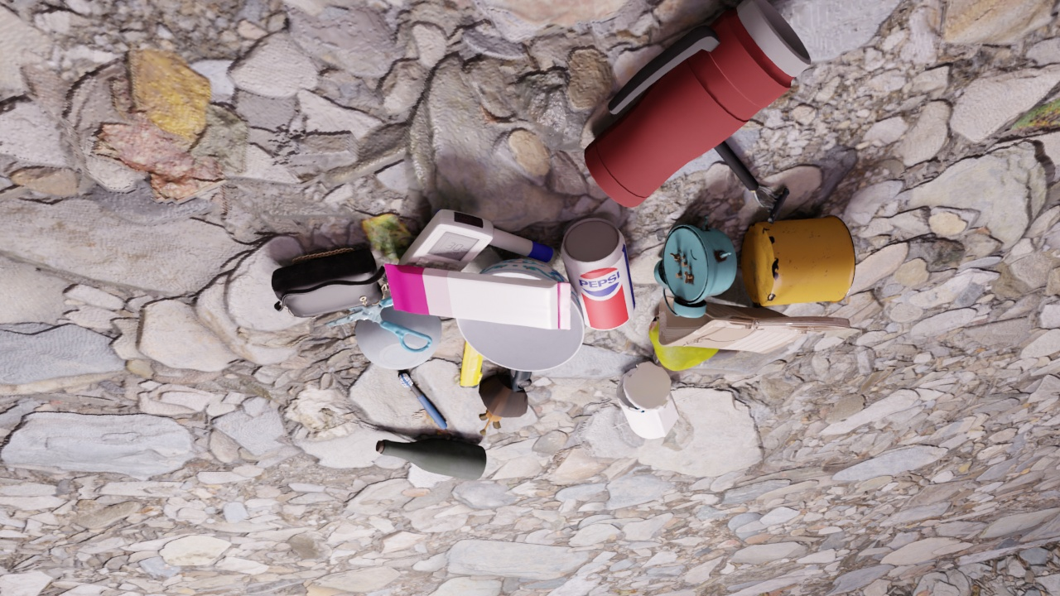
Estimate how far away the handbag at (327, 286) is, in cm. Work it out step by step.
Edges: (273, 291), (383, 271)
Real span parallel to the image plane ≈ 12.1 cm
Span in pixels = √((383 − 273)² + (291 − 271)²) = 112 px
Focal length ≈ 760 px
Distance = focal length × real span / span in pixels = 760 × 12.1 / 112 = 82.1 cm
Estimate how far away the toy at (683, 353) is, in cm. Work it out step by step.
Edges: (650, 324), (713, 356)
Real span parallel to the image plane ≈ 9.3 cm
Span in pixels = √((713 − 650)² + (356 − 324)²) = 71 px
Distance = focal length × real span / span in pixels = 760 × 9.3 / 71 = 99.5 cm
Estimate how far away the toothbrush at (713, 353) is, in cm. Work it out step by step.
Edges: (658, 360), (740, 352)
Real span parallel to the image plane ≈ 11.6 cm
Span in pixels = √((740 − 658)² + (360 − 352)²) = 82 px
Distance = focal length × real span / span in pixels = 760 × 11.6 / 82 = 107.5 cm
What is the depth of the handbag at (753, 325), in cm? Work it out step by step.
Edges: (656, 313), (850, 329)
Real span parallel to the image plane ≈ 23.1 cm
Span in pixels = √((850 − 656)² + (329 − 313)²) = 195 px
Distance = focal length × real span / span in pixels = 760 × 23.1 / 195 = 90.0 cm
